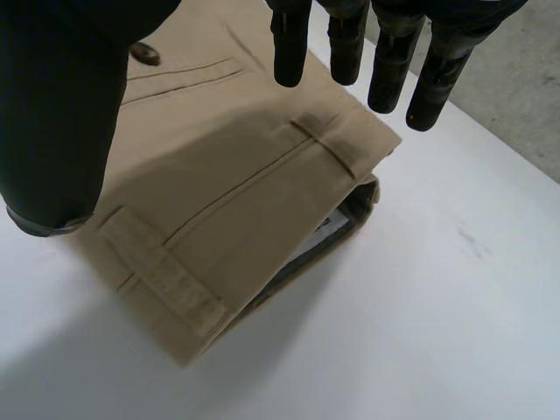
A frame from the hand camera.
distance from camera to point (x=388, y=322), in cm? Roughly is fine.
20 centimeters
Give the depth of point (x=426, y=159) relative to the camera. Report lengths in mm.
375 millimeters
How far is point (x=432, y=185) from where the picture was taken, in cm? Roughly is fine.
34 centimeters
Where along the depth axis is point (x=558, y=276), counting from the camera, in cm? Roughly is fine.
33 centimeters
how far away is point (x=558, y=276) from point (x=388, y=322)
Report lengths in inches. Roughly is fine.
10 inches
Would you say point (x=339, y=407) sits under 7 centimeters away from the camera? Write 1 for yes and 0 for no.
0
